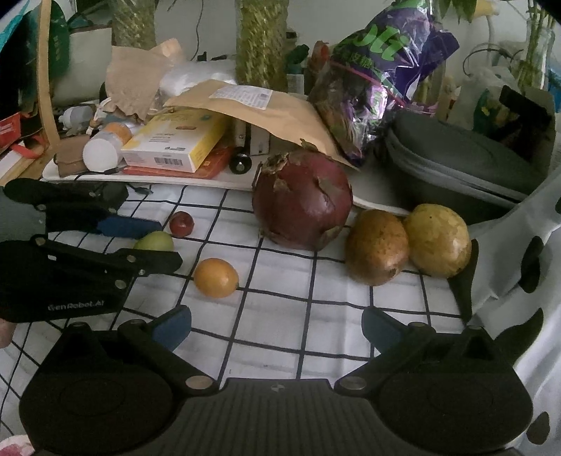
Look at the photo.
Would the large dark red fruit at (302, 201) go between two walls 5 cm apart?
No
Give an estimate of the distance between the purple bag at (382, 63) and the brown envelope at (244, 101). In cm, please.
Approx. 14.4 cm
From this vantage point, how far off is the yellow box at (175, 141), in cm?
Approx. 26.5 cm
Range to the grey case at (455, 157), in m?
Approx. 0.177 m
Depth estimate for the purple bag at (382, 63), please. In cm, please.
Approx. 19.9 cm
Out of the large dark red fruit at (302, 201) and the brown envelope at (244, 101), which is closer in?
The large dark red fruit
